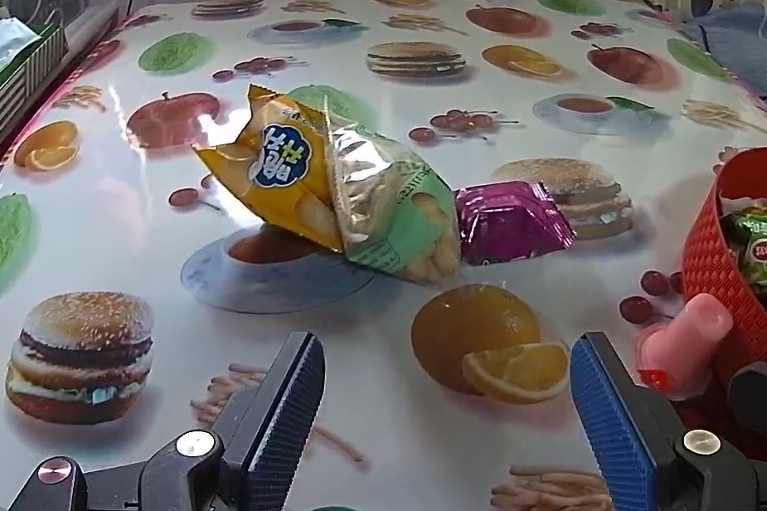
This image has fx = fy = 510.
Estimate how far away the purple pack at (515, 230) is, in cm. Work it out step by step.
True size ~ 4.3 cm
Edge pixels: (509, 181), (520, 259)
Size in the image = sqrt((520 - 509)**2 + (259 - 181)**2) = 79 px
Distance from the camera = focal length * true size / size in the image = 510 * 4.3 / 79 = 27.8 cm
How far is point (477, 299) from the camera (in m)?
0.263
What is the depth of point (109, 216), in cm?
28.0
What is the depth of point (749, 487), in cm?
6.1
